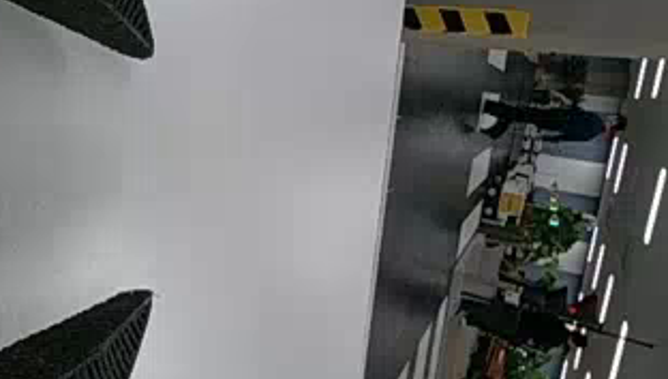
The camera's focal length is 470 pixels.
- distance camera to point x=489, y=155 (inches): 308.0
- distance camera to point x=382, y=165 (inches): 20.2
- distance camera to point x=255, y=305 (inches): 13.0
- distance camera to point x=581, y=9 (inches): 68.4
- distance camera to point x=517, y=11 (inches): 72.1
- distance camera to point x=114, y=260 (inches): 8.3
